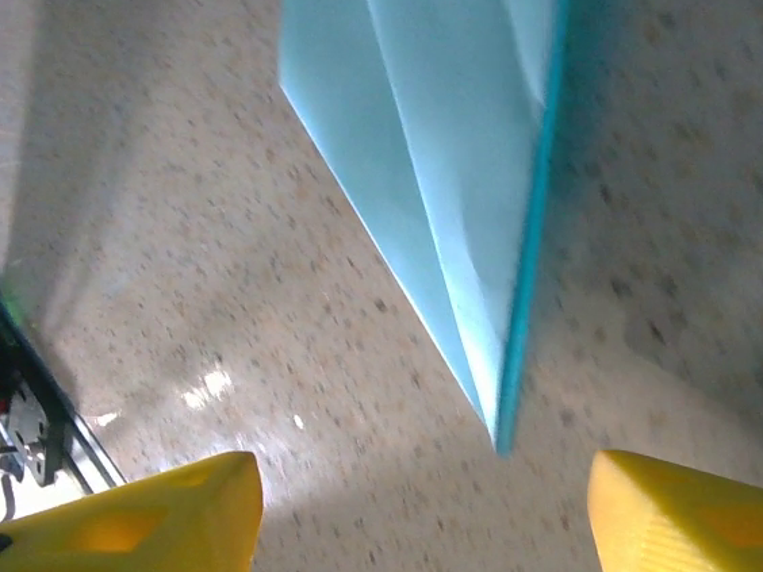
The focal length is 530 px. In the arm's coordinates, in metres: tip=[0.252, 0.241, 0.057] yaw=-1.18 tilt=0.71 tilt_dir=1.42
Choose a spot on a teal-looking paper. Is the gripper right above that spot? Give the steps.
Teal-looking paper: at (421, 57)
Going straight down, the gripper lands at: (538, 402)
Offset right in the image ~ -0.027 m
Offset up in the image ~ 0.085 m
Image right, in the arm's axes = (cos(yaw), sin(yaw)) = (cos(-1.18), sin(-1.18)) = (0.381, -0.925)
Image up, in the arm's axes = (-sin(yaw), cos(yaw)) = (0.925, 0.381)
Move = offset right * image right + offset up * image up = -0.027 * (0.381, -0.925) + 0.085 * (0.925, 0.381) = (0.068, 0.057) m
Goal = tip + move = (0.252, 0.241) + (0.068, 0.057) = (0.320, 0.298) m
Length of the move = sqrt(0.068**2 + 0.057**2) = 0.089 m
Lined up (within 0.02 m)? 0.089 >= 0.02, so no
